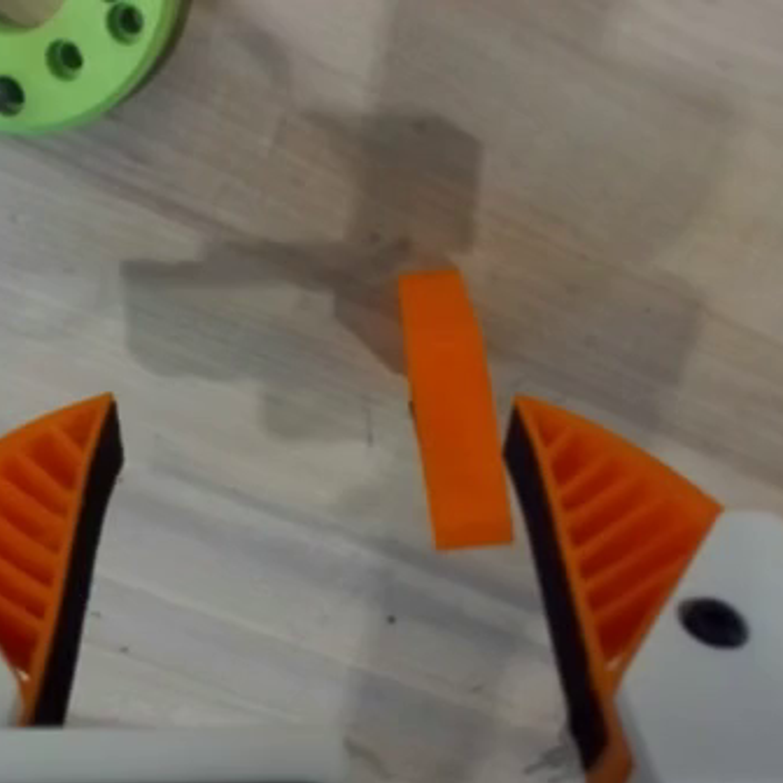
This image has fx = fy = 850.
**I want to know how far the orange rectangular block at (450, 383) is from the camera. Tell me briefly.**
Measured from the camera, the orange rectangular block at (450, 383) is 22.4 cm away.

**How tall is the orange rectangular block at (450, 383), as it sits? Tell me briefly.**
The orange rectangular block at (450, 383) stands 9.1 cm high.

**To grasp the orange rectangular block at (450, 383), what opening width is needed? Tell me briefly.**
The breadth of the orange rectangular block at (450, 383) is about 2.0 cm.

